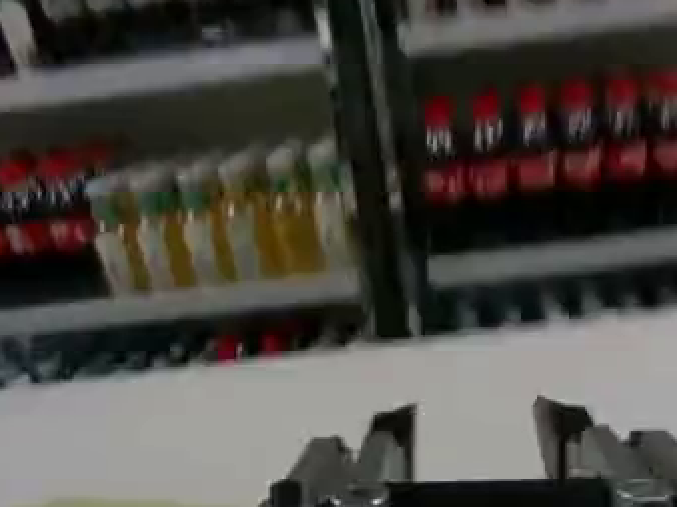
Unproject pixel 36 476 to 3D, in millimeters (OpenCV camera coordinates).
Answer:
(-164, 124, 397)

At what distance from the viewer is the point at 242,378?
44.3 centimetres

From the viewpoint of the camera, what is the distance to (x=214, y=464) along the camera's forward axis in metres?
0.358

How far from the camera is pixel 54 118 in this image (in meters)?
1.086

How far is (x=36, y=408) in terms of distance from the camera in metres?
0.482

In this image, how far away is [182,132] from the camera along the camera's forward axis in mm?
1060

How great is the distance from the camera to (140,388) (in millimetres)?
471

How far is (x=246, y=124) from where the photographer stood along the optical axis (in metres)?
1.040

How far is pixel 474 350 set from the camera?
406 millimetres

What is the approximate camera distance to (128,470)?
375 mm
